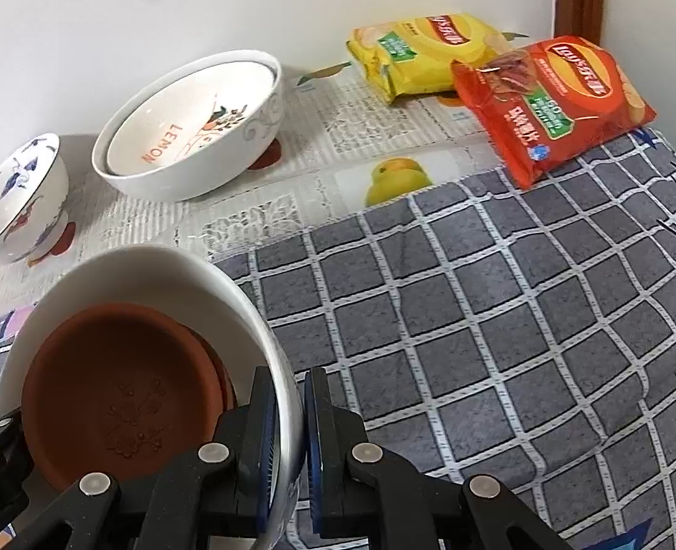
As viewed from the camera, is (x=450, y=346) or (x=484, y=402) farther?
(x=450, y=346)

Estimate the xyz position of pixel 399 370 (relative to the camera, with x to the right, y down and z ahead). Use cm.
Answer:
(3.6, 5.5, 21.6)

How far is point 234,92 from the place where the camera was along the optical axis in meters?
0.367

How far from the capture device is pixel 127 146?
33.6 centimetres

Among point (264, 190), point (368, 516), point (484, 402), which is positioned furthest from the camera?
point (264, 190)

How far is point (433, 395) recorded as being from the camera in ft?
0.674

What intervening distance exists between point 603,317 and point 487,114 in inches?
6.81

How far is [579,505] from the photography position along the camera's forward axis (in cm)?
15.2

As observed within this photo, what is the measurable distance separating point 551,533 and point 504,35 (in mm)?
567

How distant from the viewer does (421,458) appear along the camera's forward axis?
187 millimetres

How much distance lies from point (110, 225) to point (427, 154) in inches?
12.23

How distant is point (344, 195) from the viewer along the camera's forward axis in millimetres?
289

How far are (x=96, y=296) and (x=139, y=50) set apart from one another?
359 mm

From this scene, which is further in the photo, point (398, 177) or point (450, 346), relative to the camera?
point (398, 177)

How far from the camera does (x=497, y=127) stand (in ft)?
0.860

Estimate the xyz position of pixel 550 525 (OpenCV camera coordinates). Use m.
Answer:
(0.121, 0.133, 0.151)

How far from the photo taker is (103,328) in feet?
0.369

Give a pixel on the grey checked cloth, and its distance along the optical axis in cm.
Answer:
(499, 330), 21.8 cm
